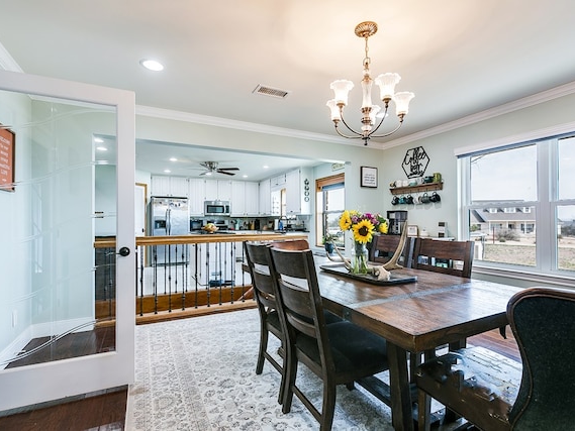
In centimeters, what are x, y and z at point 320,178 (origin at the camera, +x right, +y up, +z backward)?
(73, 81, -641)

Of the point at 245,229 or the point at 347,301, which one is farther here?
the point at 245,229

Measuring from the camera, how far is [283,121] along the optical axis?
3896 mm

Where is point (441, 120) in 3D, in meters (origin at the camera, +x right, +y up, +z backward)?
(1.99, 1.23, -3.79)

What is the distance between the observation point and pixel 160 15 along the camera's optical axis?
1901 mm

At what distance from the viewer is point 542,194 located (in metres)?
3.05

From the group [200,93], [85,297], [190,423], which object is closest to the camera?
[190,423]

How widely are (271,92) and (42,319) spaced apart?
270 cm

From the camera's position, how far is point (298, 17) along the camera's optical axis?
1878mm

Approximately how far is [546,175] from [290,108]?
9.26ft

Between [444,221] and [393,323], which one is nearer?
[393,323]

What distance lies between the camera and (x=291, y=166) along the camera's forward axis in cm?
656

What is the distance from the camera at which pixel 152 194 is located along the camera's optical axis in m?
7.53

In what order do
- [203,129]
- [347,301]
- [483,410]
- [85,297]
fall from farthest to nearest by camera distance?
[203,129], [85,297], [347,301], [483,410]

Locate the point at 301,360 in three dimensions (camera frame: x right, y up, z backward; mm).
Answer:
(79, -796, -1623)

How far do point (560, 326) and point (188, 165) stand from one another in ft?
21.5

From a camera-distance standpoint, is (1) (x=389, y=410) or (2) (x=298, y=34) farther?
(2) (x=298, y=34)

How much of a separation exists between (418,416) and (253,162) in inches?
212

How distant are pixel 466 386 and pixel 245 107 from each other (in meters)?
3.20

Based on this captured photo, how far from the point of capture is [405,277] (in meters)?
1.90

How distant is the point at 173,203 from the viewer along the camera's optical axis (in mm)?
7514

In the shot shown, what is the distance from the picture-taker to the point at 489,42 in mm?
2109

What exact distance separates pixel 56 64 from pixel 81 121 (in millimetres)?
826
